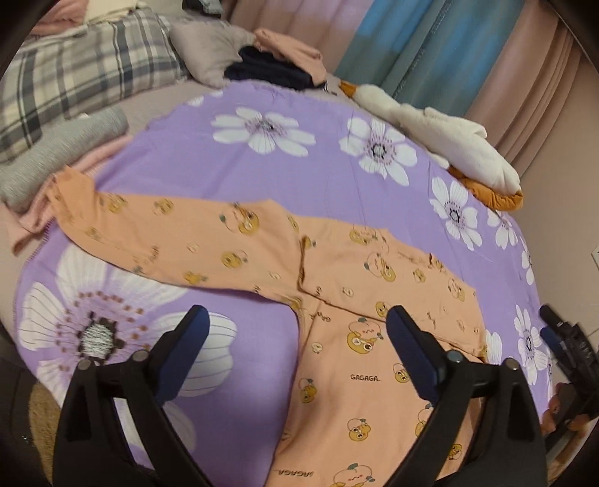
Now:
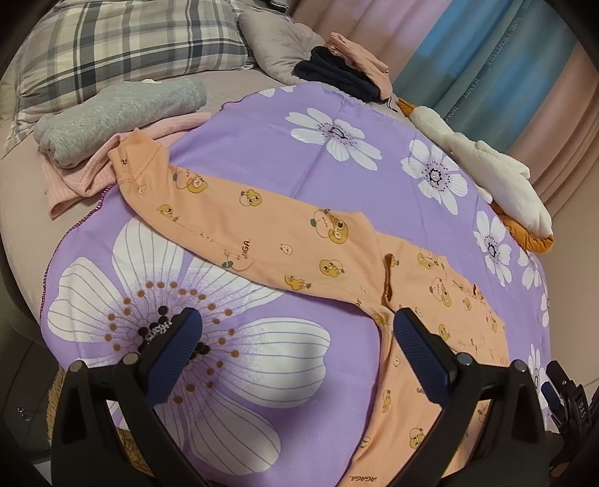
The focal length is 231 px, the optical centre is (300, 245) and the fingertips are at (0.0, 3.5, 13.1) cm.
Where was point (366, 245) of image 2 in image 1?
[278, 232]
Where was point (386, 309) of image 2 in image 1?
[300, 293]
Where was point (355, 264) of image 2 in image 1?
[265, 252]
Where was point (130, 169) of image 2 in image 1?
[64, 203]
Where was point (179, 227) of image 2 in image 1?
[102, 245]
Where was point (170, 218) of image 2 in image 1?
[95, 238]
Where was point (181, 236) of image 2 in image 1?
[103, 252]
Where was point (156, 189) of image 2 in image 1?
[85, 215]
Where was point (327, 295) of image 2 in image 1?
[222, 286]
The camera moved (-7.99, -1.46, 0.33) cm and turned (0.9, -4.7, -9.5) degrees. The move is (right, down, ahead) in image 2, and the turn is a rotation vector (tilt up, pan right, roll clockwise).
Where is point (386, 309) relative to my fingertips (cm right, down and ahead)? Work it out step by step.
In image 1: (300, 293)
Lens distortion: too large to triangulate
Estimated depth ≈ 21.7 cm
Right of the camera ≈ 8.8 cm
Down from the camera ≈ 6.6 cm
Offset = (right, down, depth) - fingertips = (8.8, 6.6, 21.7) - (0.0, 3.5, 13.1) = (8.8, 3.1, 8.6) cm
Is that point where the fingertips would close? no
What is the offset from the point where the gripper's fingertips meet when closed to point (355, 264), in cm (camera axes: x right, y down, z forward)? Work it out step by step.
In image 1: (265, 252)
Lens distortion: small
Corrected for the turn = (265, 252) rotated by (-0.9, 4.7, 9.5) degrees = (283, 251)
Parallax in x = 283 - 355 = -72 px
Pixels from centre = 283 - 300 = -17 px
Depth = (focal length · move right - pixels from centre · move ahead) / parallax = (231 · (-7.99) - (-17) · 0.33) / (-72) = (-1845.69 - (-5.61)) / (-72) = -1840.08 / (-72) = 25.6 cm
Right of the camera = (x - centre x) · depth / focal length = (355 - 300) · 25.6 / 231 = 6.1 cm
Down from the camera = (y - centre y) · depth / focal length = (264 - 245) · 25.6 / 231 = 2.1 cm
Offset = (right, down, depth) - fingertips = (6.1, 2.1, 25.6) - (0.0, 3.5, 13.1) = (6.1, -1.4, 12.5) cm
Is that point where the fingertips would close? no
